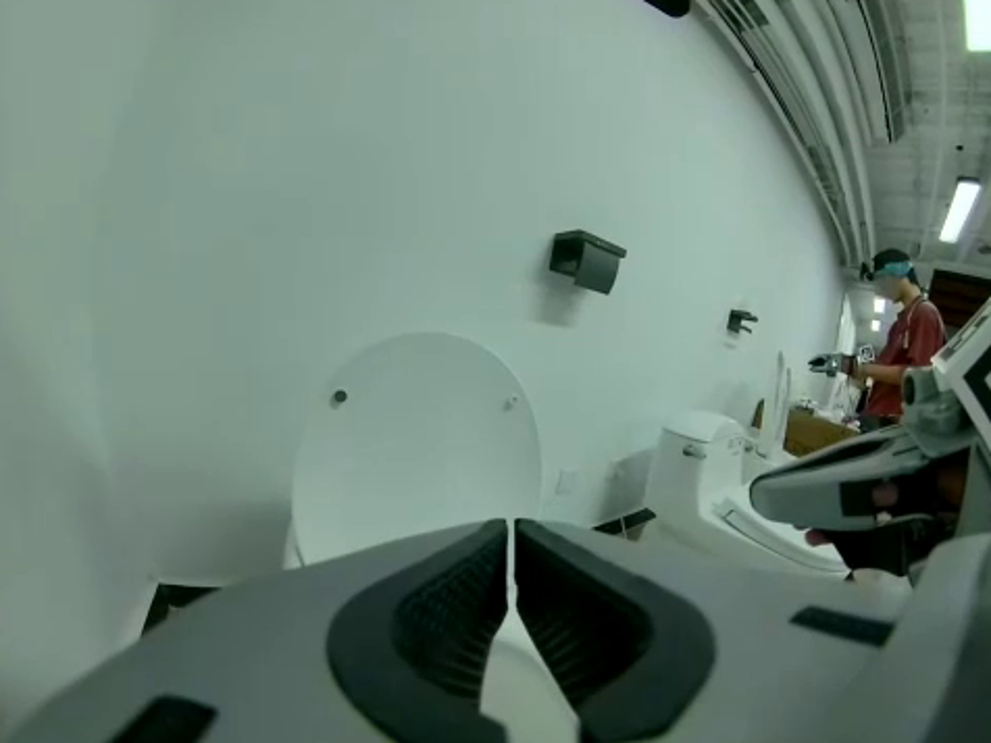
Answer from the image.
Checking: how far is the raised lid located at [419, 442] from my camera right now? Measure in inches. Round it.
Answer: 17 inches.
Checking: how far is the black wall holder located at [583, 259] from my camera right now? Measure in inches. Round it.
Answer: 29 inches.
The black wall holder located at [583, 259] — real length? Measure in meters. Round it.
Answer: 0.19 meters.
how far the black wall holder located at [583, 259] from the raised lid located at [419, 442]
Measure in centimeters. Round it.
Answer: 57 centimeters.
